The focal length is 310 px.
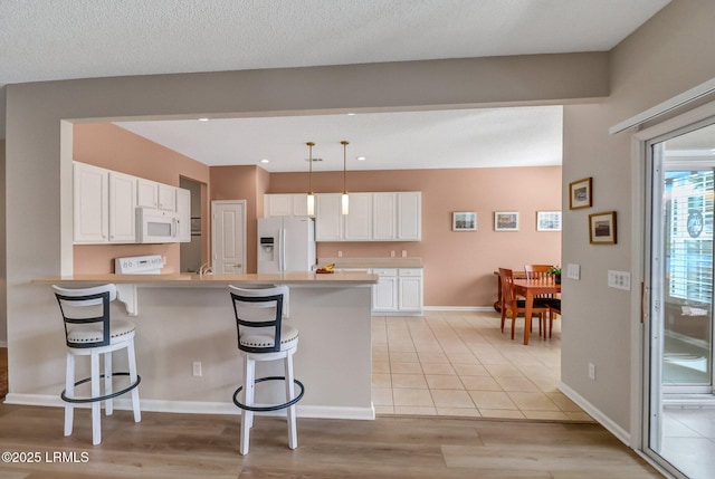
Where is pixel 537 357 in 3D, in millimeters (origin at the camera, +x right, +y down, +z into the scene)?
(2082, 1367, 3590)

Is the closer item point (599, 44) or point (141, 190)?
point (599, 44)

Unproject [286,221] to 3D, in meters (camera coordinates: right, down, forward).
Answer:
(-1.20, -0.30, 5.24)

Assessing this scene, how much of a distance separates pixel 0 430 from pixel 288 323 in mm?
2147

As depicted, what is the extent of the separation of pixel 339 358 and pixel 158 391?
1485 millimetres

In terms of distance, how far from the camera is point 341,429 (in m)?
2.24

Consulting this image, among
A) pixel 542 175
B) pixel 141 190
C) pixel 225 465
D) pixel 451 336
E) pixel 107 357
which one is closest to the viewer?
pixel 225 465

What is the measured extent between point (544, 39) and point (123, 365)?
12.9 feet

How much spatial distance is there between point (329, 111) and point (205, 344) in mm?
2076

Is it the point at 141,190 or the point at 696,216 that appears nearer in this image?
the point at 696,216

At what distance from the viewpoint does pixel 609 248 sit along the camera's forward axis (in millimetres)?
2225

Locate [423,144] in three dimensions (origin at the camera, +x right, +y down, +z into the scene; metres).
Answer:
(0.92, -1.31, 4.30)

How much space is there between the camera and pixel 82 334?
211cm

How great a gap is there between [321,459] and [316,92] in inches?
99.8

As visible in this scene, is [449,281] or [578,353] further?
[449,281]

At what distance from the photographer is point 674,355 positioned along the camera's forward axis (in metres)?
2.52

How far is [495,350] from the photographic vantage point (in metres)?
3.82

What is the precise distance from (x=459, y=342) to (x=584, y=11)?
3.53 metres

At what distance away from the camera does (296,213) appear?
227 inches

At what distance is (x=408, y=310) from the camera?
543 cm

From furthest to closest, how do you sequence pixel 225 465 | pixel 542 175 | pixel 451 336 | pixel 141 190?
1. pixel 542 175
2. pixel 451 336
3. pixel 141 190
4. pixel 225 465

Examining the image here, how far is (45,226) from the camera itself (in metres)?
2.54

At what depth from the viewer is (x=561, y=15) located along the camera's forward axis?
1.82 meters
